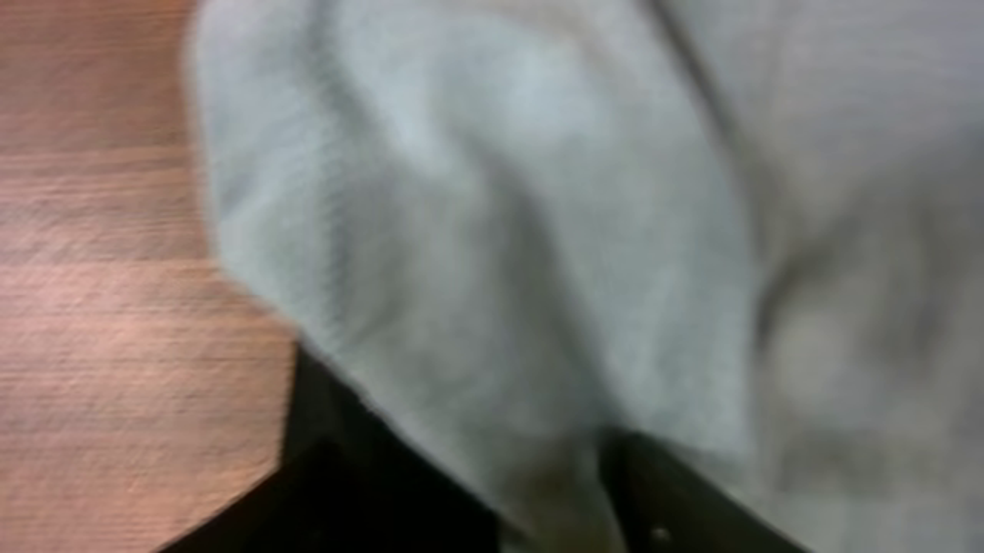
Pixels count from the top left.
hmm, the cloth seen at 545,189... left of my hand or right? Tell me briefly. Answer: The cloth seen at 545,189 lies to the gripper's right.
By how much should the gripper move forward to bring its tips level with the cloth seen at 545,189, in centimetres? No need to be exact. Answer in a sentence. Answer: In the gripper's forward direction, the gap from the tips to the cloth seen at 545,189 measures 4 centimetres.
